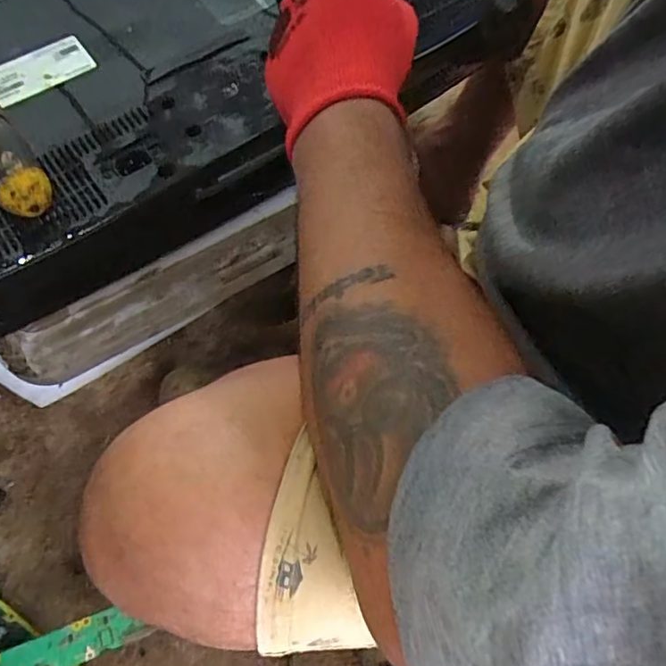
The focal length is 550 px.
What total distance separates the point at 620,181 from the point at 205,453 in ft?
0.75

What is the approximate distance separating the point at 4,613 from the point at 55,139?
19.94 inches

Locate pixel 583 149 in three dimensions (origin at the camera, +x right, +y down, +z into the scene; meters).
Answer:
(0.120, -0.090, 0.291)

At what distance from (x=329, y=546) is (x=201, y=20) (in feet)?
1.35

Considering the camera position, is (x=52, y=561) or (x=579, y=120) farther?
(x=52, y=561)

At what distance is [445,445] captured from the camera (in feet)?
0.58

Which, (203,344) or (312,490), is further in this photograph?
(203,344)

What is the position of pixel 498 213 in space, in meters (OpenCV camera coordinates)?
(0.097, -0.072, 0.352)

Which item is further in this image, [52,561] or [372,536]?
[52,561]

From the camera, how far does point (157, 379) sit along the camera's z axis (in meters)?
0.71

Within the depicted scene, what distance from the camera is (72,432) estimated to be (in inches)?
26.10

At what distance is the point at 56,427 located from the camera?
2.166 feet

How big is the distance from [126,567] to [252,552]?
5.4 centimetres

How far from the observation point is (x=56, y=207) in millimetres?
349

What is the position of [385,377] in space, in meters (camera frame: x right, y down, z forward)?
(0.017, 0.016, 0.200)

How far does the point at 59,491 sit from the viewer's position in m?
0.64

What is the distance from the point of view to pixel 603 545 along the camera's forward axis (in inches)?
5.20

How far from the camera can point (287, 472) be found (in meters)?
0.24

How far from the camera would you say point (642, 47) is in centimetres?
29.0

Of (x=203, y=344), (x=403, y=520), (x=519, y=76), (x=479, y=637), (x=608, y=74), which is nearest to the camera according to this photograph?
(x=479, y=637)

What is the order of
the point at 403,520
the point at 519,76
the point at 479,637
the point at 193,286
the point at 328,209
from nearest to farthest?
the point at 479,637 → the point at 403,520 → the point at 328,209 → the point at 193,286 → the point at 519,76

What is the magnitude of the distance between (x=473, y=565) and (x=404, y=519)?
0.99 inches

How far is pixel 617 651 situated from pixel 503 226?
252mm
